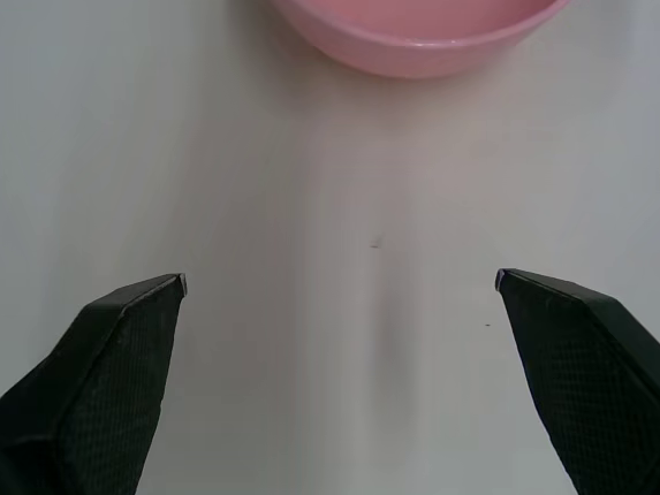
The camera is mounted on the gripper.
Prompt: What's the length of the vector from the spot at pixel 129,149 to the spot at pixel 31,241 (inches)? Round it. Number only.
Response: 2

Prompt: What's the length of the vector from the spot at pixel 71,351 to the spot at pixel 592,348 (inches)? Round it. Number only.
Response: 3

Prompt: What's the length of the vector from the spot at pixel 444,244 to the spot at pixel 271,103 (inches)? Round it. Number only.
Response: 4

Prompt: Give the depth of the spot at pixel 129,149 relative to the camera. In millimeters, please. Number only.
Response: 199

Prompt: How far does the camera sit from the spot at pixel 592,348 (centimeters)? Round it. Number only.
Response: 7

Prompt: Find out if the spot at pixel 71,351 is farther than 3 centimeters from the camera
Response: yes

